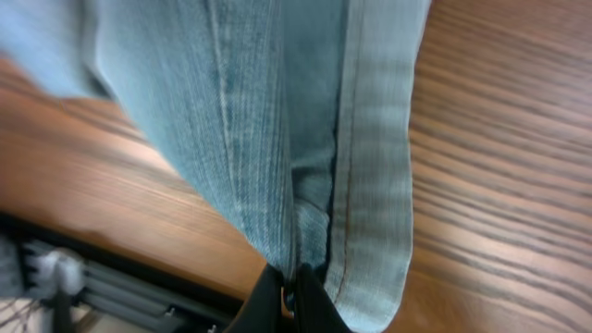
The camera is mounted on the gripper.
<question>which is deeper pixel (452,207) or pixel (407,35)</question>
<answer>pixel (452,207)</answer>
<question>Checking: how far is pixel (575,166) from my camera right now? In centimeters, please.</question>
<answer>15.5</answer>
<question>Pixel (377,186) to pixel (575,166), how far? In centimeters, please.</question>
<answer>10.1</answer>
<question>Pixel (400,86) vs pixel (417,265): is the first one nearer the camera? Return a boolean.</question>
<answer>True</answer>
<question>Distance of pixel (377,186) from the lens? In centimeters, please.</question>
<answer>16.8</answer>
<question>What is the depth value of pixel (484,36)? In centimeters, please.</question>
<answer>13.9</answer>
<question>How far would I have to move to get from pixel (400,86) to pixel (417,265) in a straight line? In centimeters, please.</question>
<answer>12.0</answer>
